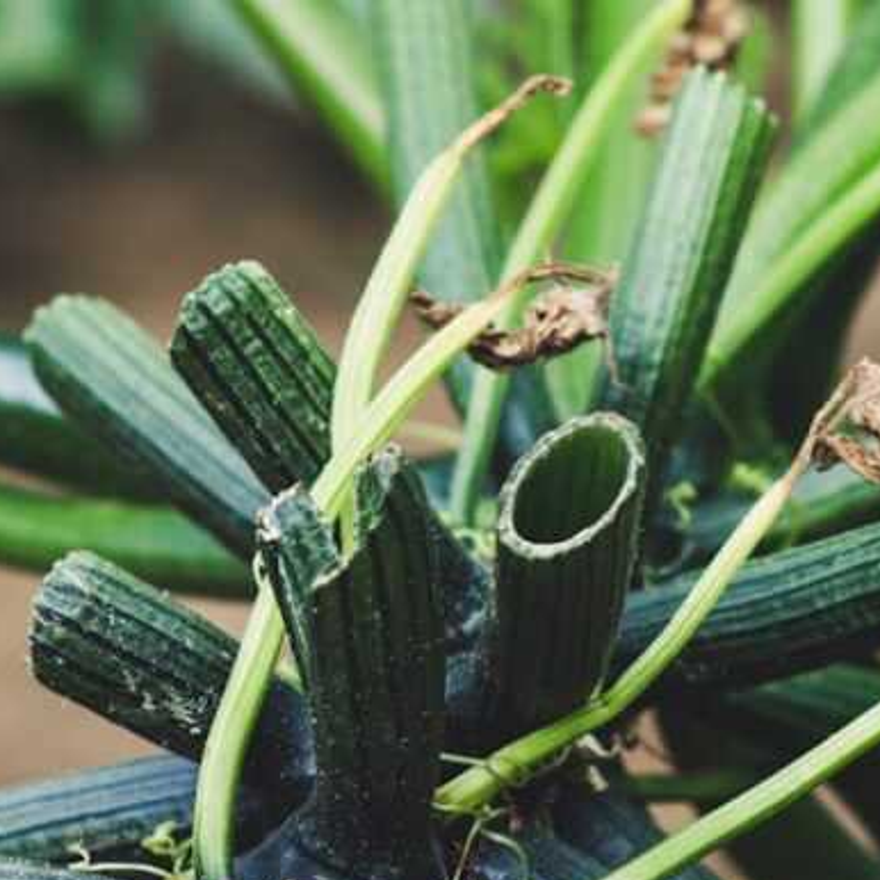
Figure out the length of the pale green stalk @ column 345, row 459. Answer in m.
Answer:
0.15 meters
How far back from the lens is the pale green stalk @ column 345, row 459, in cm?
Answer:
57 centimeters
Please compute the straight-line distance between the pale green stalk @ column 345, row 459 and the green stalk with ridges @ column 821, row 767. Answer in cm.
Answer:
10 centimeters
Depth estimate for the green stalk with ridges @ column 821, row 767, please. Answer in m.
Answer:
0.58 meters
